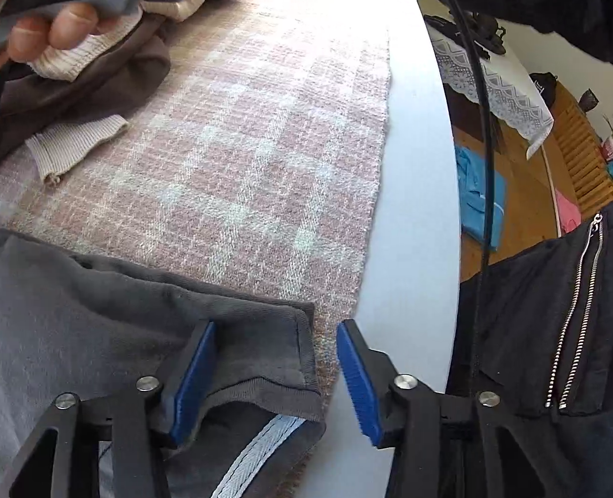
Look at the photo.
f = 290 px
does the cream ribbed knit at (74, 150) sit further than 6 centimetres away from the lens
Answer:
yes
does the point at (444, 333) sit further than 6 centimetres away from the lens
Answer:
yes
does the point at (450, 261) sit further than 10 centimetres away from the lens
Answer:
yes
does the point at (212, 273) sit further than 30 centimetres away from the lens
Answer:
no
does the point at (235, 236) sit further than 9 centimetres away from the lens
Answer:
yes
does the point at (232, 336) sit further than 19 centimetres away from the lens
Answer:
no
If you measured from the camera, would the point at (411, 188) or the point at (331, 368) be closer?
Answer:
the point at (331, 368)
